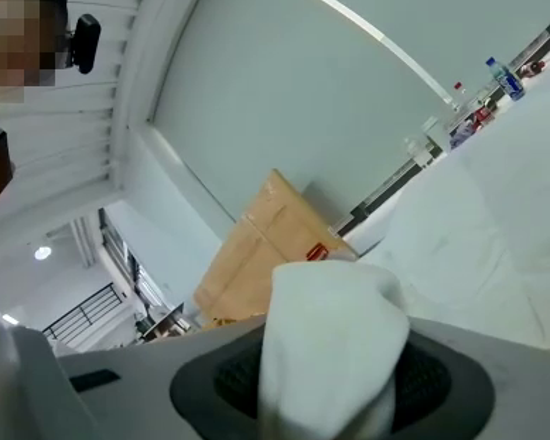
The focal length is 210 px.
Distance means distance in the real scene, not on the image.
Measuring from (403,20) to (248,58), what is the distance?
1102 millimetres

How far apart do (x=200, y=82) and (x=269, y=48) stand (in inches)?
30.65

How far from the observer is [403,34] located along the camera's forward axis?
78.7cm

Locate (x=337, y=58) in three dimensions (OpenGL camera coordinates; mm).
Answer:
(332, 985, -1055)

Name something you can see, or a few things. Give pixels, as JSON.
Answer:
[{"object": "cloth", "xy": [324, 374]}]

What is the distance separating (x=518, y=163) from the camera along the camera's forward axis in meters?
0.178

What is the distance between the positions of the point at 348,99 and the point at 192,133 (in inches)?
60.28

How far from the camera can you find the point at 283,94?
4.415 ft

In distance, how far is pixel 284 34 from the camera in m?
1.163

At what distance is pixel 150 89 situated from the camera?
6.690 ft

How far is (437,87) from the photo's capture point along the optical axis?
2.650ft

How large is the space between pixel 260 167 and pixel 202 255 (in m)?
1.189

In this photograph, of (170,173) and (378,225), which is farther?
(170,173)

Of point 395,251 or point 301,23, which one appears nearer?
point 395,251

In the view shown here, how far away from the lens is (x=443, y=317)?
30.5 centimetres

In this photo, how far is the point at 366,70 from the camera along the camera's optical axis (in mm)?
990

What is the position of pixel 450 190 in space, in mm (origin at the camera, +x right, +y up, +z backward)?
(311, 52, -297)

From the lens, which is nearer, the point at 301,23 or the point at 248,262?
the point at 301,23
